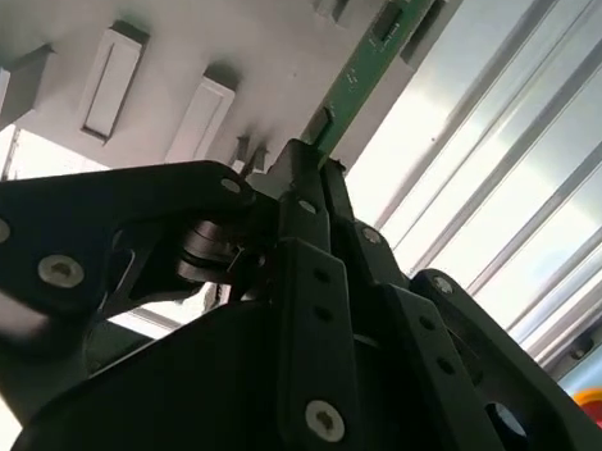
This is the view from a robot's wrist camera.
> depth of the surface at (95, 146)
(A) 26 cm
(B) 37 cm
(A)
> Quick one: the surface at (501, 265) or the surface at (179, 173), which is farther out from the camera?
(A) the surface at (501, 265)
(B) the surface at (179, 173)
(A)
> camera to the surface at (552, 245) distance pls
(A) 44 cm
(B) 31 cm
(B)
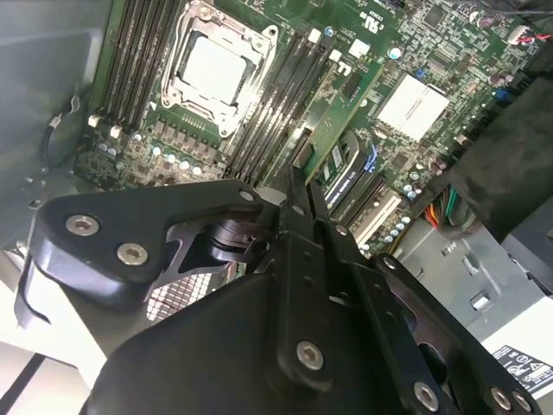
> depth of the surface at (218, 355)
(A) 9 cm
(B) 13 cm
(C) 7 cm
(C)
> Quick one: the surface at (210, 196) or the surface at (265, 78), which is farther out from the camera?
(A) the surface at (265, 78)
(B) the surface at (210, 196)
(A)
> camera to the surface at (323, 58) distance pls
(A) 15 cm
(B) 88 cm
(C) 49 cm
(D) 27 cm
(D)
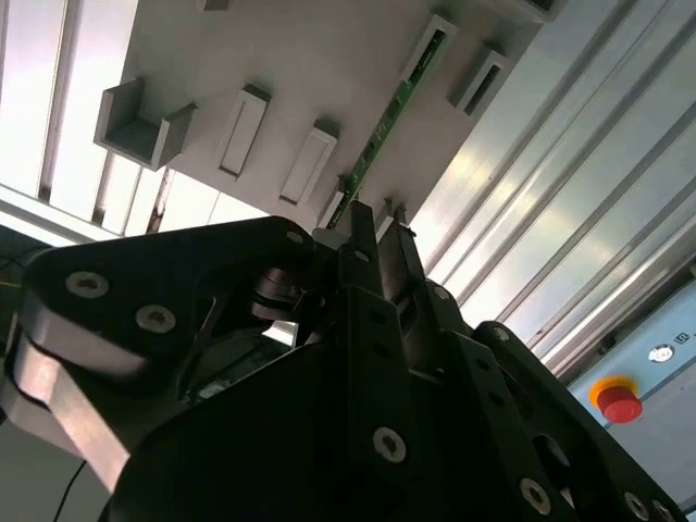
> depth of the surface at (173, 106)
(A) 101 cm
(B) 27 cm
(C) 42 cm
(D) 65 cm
(B)
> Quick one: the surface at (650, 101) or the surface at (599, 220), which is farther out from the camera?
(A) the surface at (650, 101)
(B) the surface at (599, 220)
(B)
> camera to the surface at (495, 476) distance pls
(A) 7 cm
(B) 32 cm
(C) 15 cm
(A)
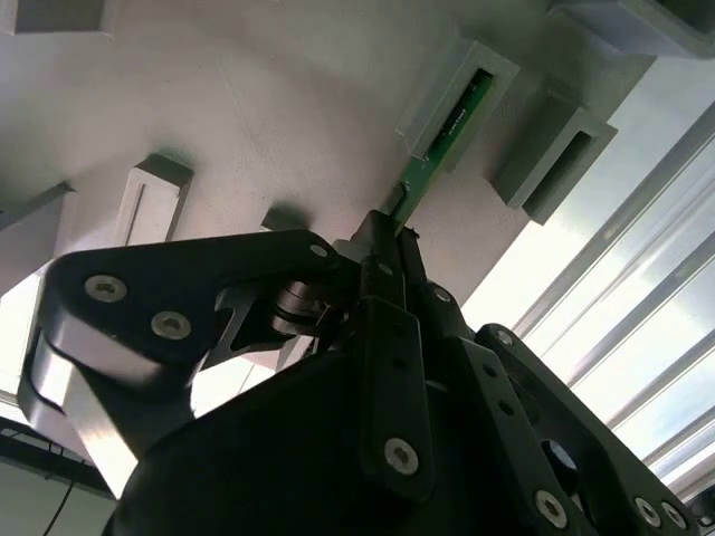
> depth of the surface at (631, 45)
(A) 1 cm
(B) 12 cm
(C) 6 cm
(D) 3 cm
(B)
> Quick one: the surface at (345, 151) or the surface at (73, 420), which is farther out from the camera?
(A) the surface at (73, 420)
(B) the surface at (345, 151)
(B)
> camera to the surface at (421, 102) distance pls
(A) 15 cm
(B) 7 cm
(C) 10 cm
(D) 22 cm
(A)
